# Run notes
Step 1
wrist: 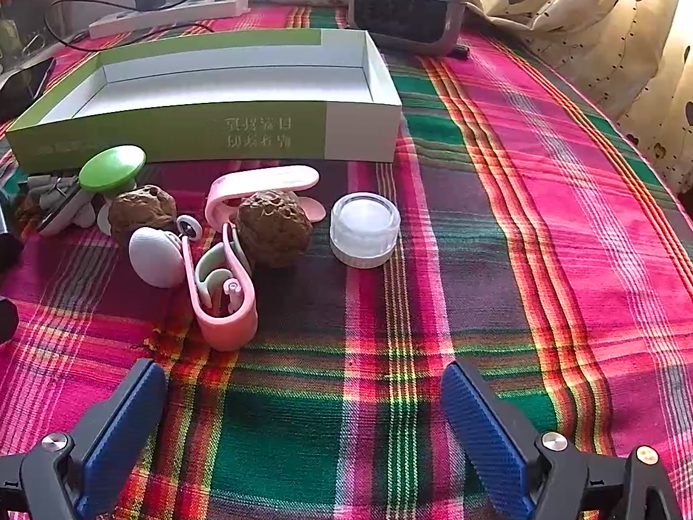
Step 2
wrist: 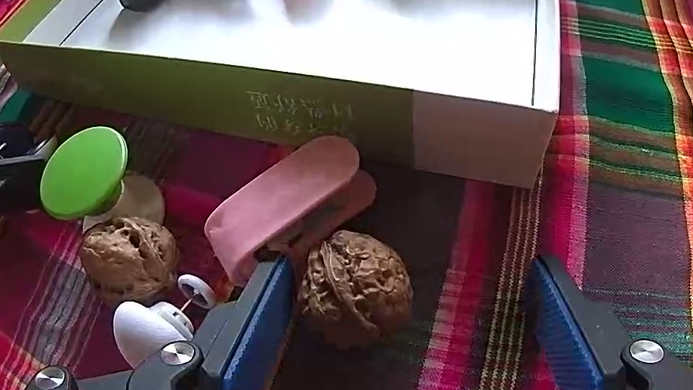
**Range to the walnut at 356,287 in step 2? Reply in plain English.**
Relative to the camera, the walnut at 356,287 in step 2 sits at a depth of 0.101 m.

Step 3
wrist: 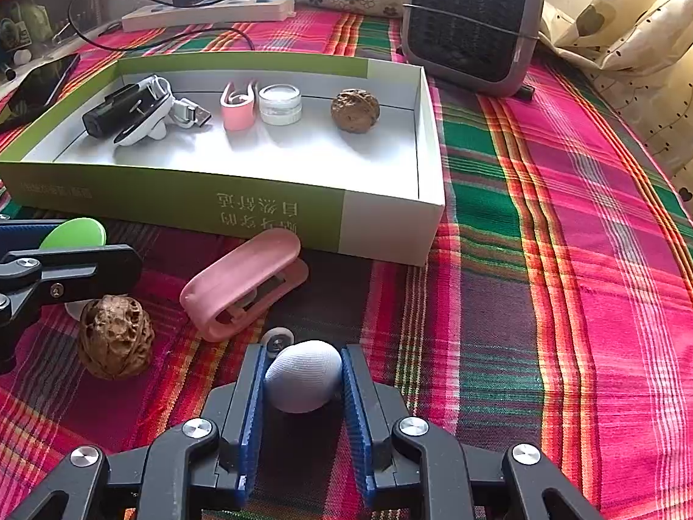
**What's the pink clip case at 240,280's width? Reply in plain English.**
The real-world width of the pink clip case at 240,280 is close to 0.026 m.

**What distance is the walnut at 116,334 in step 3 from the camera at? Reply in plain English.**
From the look of it, the walnut at 116,334 in step 3 is 0.112 m from the camera.

